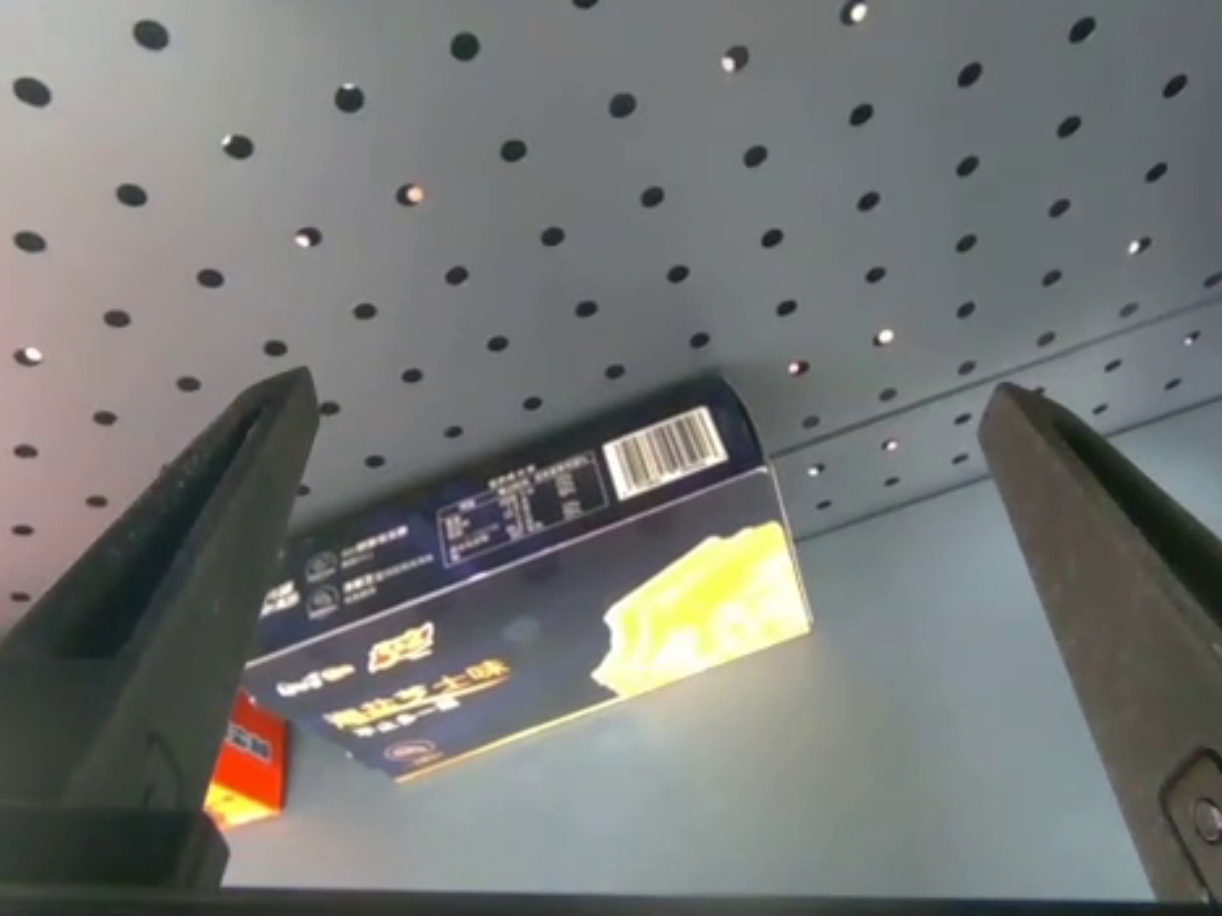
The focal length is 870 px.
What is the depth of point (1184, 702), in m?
0.083
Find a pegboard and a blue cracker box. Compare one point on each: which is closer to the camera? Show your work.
Pegboard: pixel (508, 194), depth ≈ 19.7 cm
Blue cracker box: pixel (566, 577), depth ≈ 23.7 cm
Compare the depths: 19.7 < 23.7
Answer: pegboard
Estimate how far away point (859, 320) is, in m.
0.244
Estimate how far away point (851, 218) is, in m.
0.218
